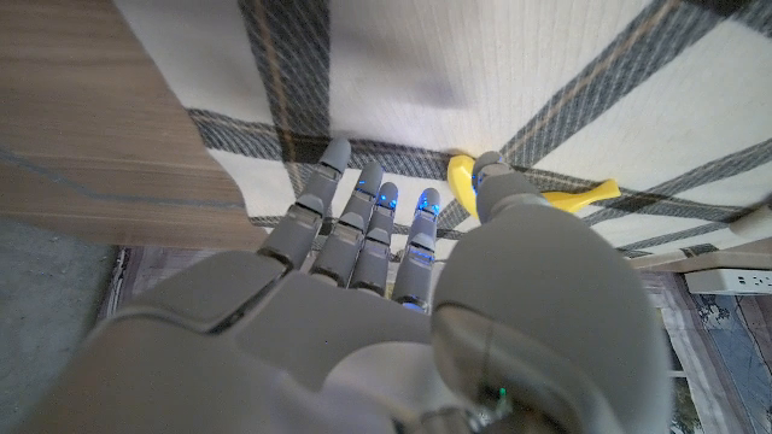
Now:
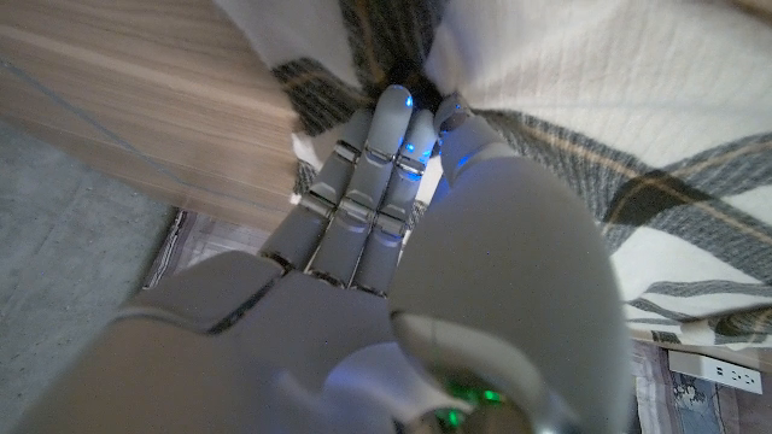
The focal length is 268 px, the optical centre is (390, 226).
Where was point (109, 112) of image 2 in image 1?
out of view
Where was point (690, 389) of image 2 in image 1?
[713, 308]
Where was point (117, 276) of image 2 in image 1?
[49, 346]
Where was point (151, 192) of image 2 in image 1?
[54, 213]
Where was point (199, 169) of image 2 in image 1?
[84, 127]
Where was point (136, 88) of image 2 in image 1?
out of view
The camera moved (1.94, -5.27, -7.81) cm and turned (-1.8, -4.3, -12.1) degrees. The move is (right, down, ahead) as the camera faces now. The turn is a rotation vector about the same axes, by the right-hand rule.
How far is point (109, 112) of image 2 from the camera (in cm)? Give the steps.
Same point in image 1: out of view, so can't triangulate
Estimated depth ≈ 20.8 cm
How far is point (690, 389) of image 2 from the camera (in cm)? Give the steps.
Same point in image 1: (713, 308)
Lens distortion: small, but non-square pixels can throw off triangulation
Estimated depth ≈ 68.0 cm
